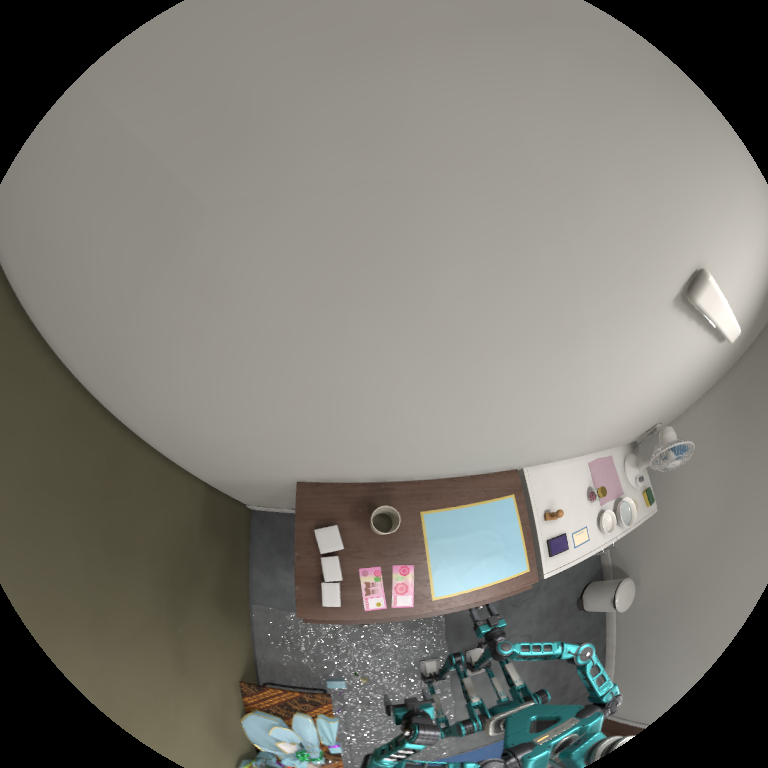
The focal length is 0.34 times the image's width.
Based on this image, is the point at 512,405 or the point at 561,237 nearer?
the point at 561,237

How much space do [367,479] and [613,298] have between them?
0.768 meters

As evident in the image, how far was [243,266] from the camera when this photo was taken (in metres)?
0.201

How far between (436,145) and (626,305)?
1.110 feet

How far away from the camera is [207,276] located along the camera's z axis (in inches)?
7.91

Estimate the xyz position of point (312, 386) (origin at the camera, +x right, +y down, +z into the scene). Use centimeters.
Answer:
(-10.2, 0.4, 36.1)

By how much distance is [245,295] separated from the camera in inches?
8.96

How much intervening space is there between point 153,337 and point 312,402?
261mm

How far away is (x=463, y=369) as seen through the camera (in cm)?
35.2

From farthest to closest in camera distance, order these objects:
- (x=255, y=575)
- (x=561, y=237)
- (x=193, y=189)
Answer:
(x=255, y=575) → (x=561, y=237) → (x=193, y=189)

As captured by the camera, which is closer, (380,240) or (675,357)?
(380,240)

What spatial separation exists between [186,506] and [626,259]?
4.194 feet

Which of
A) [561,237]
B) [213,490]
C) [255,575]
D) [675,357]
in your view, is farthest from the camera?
[255,575]

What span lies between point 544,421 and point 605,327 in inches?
12.03

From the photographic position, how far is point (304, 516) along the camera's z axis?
70.8 cm

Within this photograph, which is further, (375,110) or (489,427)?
(489,427)

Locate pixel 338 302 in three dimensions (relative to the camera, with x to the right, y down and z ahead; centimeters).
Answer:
(-4.5, -8.1, 24.9)

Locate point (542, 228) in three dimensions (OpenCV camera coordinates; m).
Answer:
(0.148, -0.145, 0.182)

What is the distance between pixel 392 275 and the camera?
0.748 ft

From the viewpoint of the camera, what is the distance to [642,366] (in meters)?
0.376

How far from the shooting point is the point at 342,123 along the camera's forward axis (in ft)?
0.374

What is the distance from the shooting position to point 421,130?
12.1cm

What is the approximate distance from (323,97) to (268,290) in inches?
7.16
